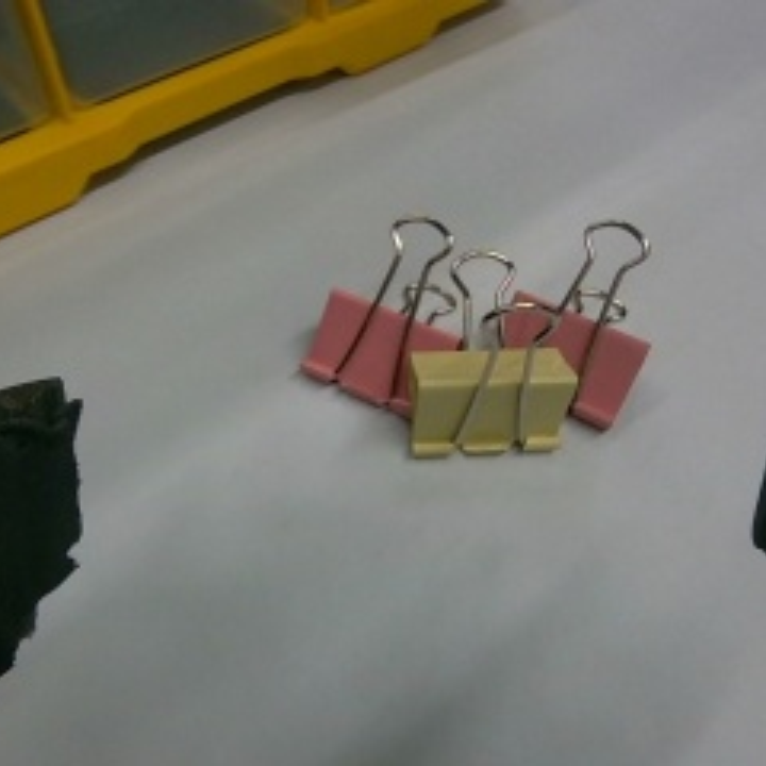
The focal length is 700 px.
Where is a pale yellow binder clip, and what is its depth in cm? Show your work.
Location: (489, 394)
Edges: (410, 382), (576, 376)
Size in the image = √((576 − 410)² + (382 − 376)²) = 166 px
Real size ≈ 4.4 cm
Depth = focal length × real size / size in the image = 700 × 4.4 / 166 = 18.6 cm
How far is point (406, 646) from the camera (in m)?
0.165
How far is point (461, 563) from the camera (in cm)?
17.8
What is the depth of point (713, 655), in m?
0.166
